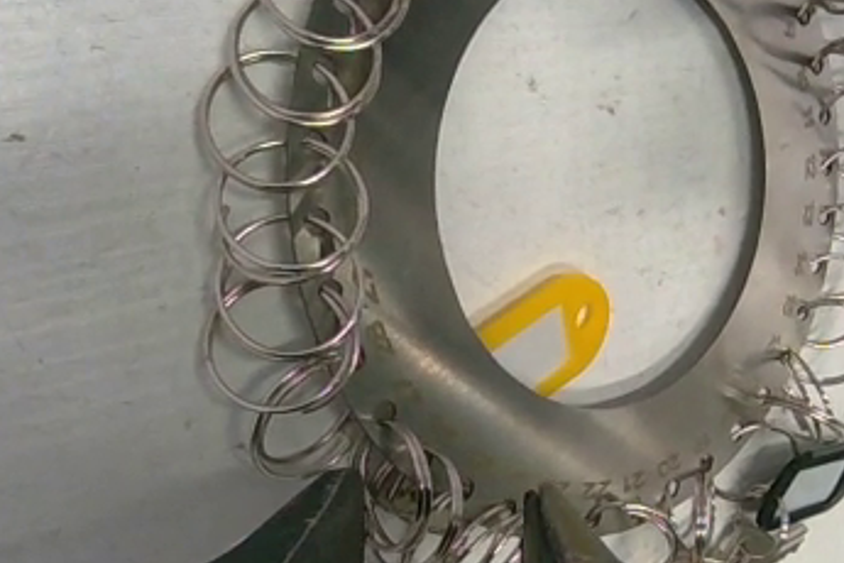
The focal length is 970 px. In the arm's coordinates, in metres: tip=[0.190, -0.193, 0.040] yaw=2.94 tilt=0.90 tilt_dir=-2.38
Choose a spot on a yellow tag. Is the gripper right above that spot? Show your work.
Yellow tag: pixel (566, 292)
Spot straight below the gripper: (378, 470)
Offset right in the image ≈ 0.043 m
Offset up in the image ≈ 0.028 m
Image right, in the arm's axes = (cos(yaw), sin(yaw)) = (cos(2.94), sin(2.94)) = (-0.980, 0.200)
Image up, in the arm's axes = (-sin(yaw), cos(yaw)) = (-0.200, -0.980)
Move = offset right × image right + offset up × image up = 0.043 × (-0.980, 0.200) + 0.028 × (-0.200, -0.980) = (-0.048, -0.019) m
Goal = tip + move = (0.190, -0.193) + (-0.048, -0.019) = (0.142, -0.212) m
Length of the move = √((-0.048)² + (-0.019)²) = 0.052 m
Lined up (within 0.02 m)? 0.052 ≥ 0.02, so no
